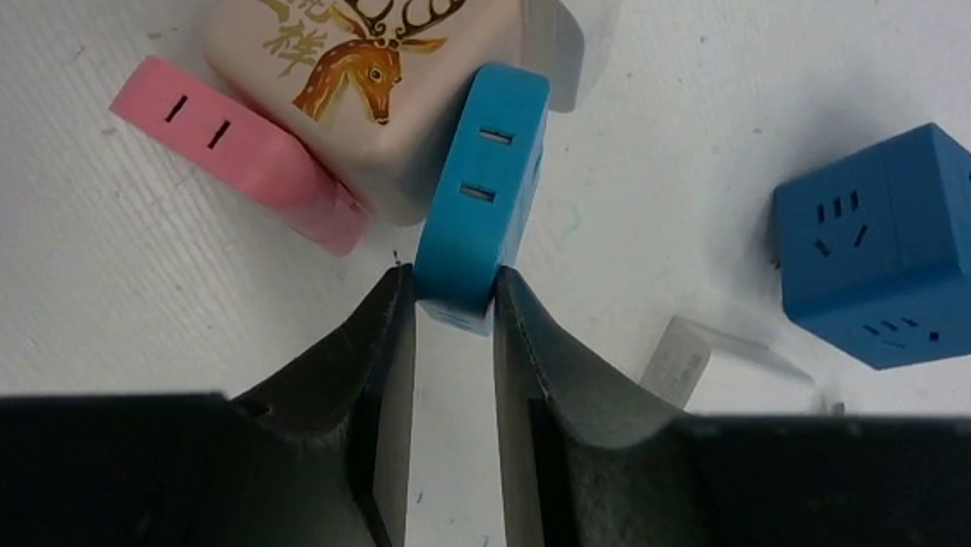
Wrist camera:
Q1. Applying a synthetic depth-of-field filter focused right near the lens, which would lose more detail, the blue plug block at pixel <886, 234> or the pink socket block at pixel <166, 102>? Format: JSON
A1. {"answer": "the blue plug block"}

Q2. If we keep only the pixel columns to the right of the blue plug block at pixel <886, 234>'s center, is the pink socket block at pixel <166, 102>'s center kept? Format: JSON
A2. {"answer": "no"}

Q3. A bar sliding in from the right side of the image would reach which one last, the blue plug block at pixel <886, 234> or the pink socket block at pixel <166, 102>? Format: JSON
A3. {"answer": "the pink socket block"}

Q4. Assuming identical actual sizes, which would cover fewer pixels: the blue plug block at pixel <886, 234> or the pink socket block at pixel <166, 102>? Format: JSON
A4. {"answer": "the blue plug block"}

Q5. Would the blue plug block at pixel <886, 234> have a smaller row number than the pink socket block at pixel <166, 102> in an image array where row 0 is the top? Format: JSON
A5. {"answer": "no"}

